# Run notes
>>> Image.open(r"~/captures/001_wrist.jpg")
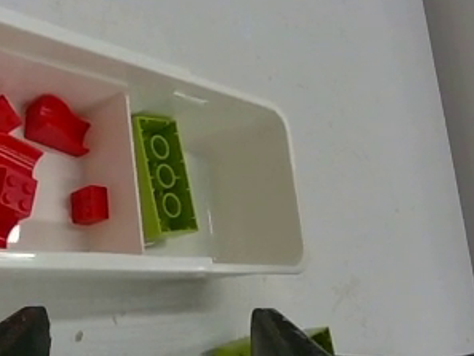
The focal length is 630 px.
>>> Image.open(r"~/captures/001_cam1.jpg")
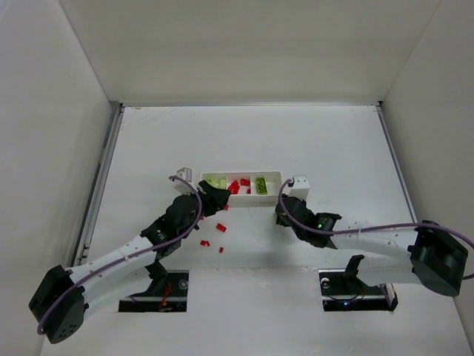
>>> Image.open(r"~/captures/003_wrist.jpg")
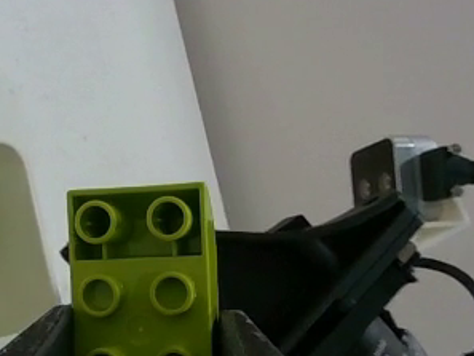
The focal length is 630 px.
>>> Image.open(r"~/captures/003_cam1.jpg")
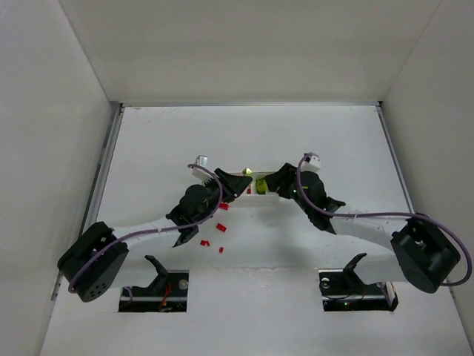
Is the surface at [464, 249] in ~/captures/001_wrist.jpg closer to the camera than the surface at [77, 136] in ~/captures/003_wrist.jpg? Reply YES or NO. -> NO
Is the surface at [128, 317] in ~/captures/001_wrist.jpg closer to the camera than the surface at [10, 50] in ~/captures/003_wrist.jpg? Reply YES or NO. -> YES
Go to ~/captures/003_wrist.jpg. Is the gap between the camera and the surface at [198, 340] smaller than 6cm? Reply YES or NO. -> NO
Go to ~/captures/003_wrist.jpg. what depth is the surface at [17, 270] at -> 30.0cm
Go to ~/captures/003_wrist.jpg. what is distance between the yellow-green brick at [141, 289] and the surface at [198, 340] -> 1.7cm
